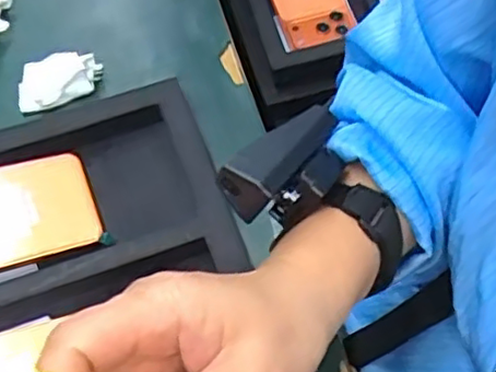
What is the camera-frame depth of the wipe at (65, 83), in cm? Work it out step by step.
Edge pixels: (18, 96), (103, 66)
Actual size parallel to the image plane ≈ 6.8 cm
Size in the image = √((103 − 18)² + (96 − 66)²) = 90 px
Focal length ≈ 670 px
Depth = focal length × actual size / size in the image = 670 × 6.8 / 90 = 50.6 cm
